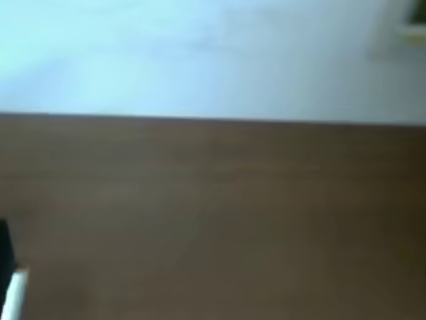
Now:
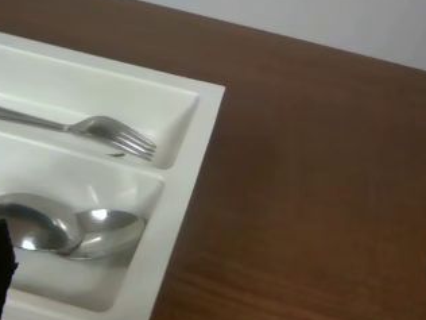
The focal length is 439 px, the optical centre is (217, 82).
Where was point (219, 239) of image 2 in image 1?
out of view
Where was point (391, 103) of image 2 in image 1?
[201, 182]
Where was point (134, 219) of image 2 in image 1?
out of view
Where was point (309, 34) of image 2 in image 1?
[129, 109]
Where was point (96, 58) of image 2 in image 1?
out of view
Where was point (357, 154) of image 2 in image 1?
[160, 269]
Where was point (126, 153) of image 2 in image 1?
out of view
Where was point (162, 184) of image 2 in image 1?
out of view
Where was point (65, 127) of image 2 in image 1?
out of view
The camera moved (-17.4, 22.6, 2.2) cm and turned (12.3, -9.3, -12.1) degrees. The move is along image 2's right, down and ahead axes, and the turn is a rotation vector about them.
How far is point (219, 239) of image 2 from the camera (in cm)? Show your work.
In image 1: out of view, so can't triangulate
Depth by eye ≈ 30.4 cm
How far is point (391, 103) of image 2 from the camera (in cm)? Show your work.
In image 1: (201, 182)
Lens distortion: small
Corrected for the turn = (201, 182) rotated by (-12.3, 9.3, 12.1) degrees = (241, 290)
Disparity in y = 290 − 103 = 187 px
Pixels from centre = 290 − 82 = 208 px
Depth = (focal length × move down − pixels from centre × move ahead) / disparity = (439 × 22.6 − 208 × 2.2) / 187 = (9921.4 − 457.6) / 187 = 9463.8 / 187 = 50.6 cm
